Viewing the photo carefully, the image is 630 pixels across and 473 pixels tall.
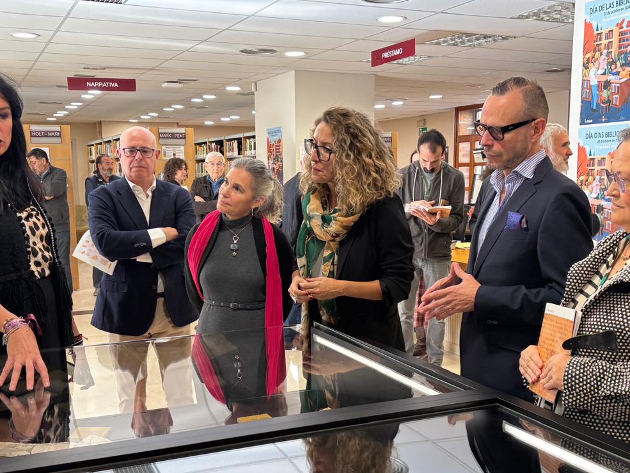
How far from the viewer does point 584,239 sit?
2.13 m

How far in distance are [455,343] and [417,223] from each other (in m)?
1.20

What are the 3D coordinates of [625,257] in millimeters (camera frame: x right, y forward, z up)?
(730, 1679, -51)

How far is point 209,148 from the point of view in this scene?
1496cm

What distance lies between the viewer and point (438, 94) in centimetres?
1242

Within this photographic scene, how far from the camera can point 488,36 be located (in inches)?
287

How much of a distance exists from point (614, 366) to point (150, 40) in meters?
6.63

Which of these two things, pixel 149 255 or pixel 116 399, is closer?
pixel 116 399

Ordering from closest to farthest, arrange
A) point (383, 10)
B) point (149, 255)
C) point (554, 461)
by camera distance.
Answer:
point (554, 461)
point (149, 255)
point (383, 10)

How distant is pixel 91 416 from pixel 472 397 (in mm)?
775

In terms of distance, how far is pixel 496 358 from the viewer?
220 centimetres

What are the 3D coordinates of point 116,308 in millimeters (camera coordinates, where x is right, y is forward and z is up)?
(-1009, 3640, -369)

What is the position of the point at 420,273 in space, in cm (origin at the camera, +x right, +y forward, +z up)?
(90, 610, -32)

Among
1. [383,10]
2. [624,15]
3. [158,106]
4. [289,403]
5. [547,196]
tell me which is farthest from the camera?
[158,106]

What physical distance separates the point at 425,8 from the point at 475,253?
13.1 feet

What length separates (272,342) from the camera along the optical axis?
2.10m

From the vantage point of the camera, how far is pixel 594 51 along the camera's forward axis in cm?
506

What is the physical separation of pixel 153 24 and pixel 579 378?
19.2ft

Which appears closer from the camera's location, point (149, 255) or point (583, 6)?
point (149, 255)

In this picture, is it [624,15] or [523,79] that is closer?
[523,79]

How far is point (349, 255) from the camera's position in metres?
2.60

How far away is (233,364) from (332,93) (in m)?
8.18

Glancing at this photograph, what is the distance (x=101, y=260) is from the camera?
367cm
